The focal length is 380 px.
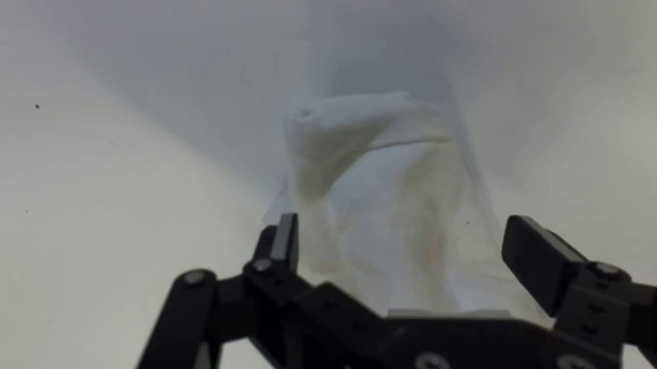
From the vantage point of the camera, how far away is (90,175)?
21.0 cm

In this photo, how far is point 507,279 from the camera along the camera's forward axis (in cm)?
20.9

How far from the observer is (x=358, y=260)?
7.74 inches

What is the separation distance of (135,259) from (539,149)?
243mm

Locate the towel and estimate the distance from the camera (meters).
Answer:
(374, 175), 0.190 meters

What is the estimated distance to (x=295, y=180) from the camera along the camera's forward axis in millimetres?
191

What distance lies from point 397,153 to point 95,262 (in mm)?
187

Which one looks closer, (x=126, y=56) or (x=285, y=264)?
(x=285, y=264)

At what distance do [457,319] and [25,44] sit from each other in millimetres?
236

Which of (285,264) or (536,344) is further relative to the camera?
(285,264)

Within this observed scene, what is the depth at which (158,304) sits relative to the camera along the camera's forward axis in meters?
0.23

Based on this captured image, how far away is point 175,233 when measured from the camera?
8.68 inches

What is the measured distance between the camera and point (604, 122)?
0.684 ft

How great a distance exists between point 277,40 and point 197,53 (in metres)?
0.04

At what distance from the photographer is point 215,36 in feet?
0.63

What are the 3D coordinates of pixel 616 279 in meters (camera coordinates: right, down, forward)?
(0.086, 0.028, 0.113)

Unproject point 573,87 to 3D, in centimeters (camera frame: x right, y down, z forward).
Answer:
(13.1, -5.3, 20.3)

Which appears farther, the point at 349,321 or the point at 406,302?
the point at 406,302
